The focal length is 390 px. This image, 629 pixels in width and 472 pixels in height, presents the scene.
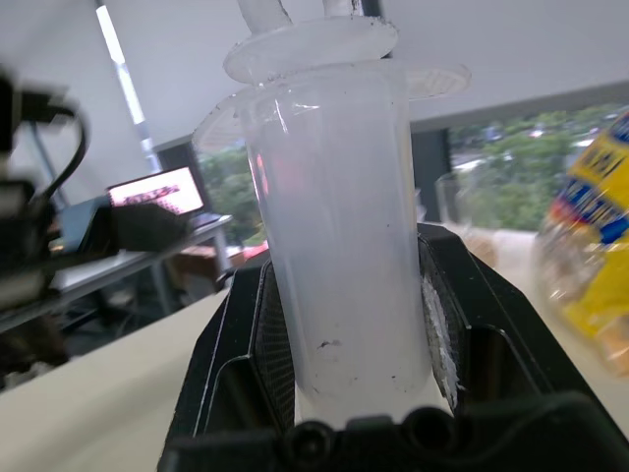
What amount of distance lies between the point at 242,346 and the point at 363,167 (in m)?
0.04

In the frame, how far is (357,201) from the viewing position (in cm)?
7.3

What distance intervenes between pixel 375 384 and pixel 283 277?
0.03 meters

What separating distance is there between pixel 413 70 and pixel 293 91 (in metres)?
0.02

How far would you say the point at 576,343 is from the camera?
0.30 m

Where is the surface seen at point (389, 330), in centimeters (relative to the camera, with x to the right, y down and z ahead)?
(1.6, 1.9, 8.0)

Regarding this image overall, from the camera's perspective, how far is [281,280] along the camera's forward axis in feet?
0.27

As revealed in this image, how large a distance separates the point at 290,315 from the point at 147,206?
0.11 metres

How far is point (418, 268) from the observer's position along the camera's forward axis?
0.08 meters

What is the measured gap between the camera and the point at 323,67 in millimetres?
69

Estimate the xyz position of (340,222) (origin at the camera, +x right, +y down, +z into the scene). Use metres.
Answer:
(0.006, -0.003, 0.073)

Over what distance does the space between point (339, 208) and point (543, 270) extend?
0.33 meters

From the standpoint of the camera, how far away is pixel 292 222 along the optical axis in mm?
76

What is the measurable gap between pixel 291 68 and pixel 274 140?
14 millimetres

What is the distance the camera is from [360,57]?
7.6cm

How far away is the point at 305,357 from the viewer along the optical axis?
8.3 cm

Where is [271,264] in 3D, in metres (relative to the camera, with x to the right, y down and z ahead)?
(-0.008, 0.006, 0.085)

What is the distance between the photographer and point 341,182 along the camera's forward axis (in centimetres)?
7.2
